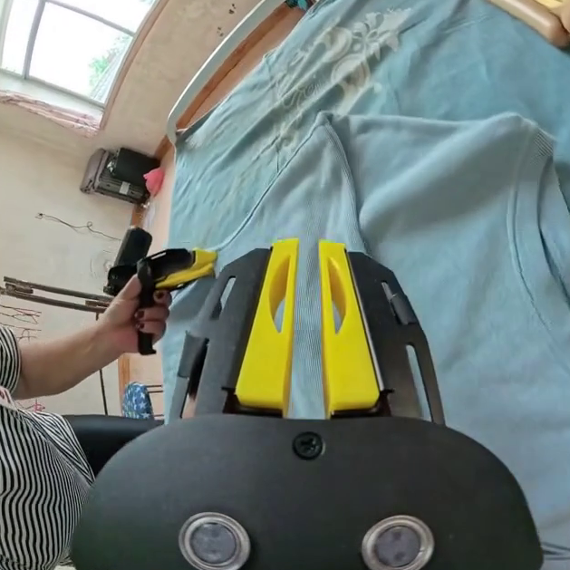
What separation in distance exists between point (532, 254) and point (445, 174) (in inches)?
5.05

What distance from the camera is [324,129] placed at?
369 millimetres

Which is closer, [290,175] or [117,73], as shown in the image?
[290,175]

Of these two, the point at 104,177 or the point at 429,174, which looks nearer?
the point at 429,174

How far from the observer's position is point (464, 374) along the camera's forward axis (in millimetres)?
203

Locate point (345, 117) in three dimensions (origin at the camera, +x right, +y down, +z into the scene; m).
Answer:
(0.093, -0.263, 0.336)

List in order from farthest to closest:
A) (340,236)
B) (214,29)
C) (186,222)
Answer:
(214,29) > (186,222) > (340,236)

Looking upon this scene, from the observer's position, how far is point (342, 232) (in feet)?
1.022

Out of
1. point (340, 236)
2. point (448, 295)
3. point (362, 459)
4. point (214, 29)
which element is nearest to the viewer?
point (362, 459)

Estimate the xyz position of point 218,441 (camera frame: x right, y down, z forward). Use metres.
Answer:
(-0.015, 0.036, 0.052)

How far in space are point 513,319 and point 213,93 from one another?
3853 millimetres

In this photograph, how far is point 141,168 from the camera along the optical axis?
3966mm

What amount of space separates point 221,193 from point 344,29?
480 millimetres

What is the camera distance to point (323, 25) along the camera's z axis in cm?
38.9

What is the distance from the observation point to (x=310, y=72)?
403 mm

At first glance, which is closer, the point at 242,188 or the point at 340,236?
the point at 340,236

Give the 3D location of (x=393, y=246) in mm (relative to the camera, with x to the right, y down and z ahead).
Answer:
(124, -42, 270)

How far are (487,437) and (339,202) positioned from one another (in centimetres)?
33.2

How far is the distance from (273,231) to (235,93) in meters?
0.564

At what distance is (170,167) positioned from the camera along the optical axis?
351.9 cm

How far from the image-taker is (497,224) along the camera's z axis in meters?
0.188

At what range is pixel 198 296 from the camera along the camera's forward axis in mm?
533

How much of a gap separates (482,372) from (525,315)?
6.7 centimetres
